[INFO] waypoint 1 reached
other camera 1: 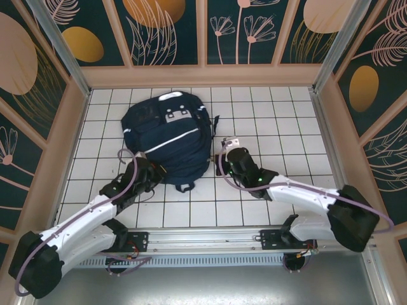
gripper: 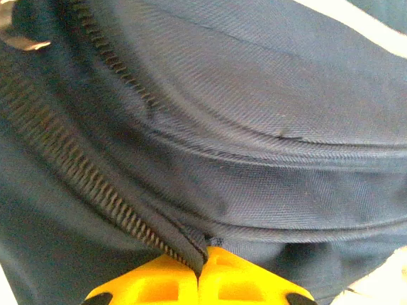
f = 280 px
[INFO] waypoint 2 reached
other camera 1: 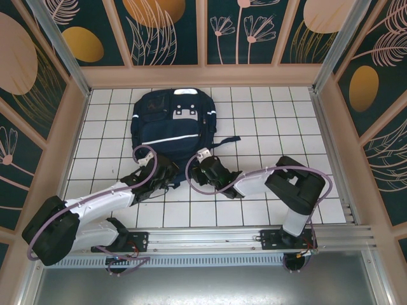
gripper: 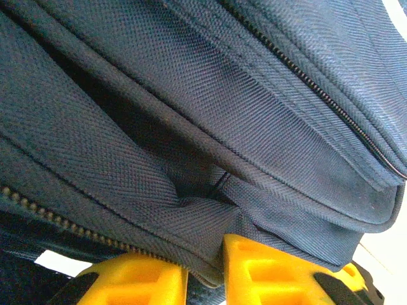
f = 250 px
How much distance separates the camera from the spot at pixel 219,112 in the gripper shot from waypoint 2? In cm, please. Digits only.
8.6
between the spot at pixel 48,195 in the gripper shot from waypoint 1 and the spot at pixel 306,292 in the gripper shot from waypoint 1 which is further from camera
spot at pixel 48,195 in the gripper shot from waypoint 1
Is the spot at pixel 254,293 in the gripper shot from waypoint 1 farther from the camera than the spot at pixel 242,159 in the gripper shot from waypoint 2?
no
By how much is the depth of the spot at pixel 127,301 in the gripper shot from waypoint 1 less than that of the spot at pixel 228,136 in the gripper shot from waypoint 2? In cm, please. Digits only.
2.8
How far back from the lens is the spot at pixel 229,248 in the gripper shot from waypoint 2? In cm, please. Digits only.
7.8
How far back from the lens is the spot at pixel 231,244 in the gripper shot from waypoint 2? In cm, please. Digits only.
8.0
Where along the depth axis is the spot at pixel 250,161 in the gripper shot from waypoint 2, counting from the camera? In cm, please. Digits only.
9.2
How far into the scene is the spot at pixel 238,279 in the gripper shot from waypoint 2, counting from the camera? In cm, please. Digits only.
6.2
